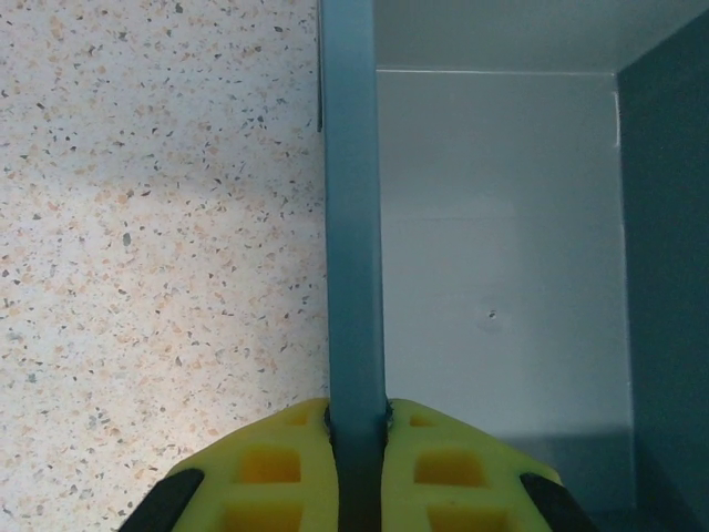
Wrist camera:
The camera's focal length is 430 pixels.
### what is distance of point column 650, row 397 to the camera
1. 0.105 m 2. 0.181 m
2

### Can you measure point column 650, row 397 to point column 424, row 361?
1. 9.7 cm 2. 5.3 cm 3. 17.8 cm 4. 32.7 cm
1

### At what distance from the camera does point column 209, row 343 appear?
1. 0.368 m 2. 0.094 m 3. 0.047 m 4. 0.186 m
4

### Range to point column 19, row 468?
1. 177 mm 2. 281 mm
1

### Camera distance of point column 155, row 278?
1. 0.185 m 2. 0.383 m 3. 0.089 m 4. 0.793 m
1

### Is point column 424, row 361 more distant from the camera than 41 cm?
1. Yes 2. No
2

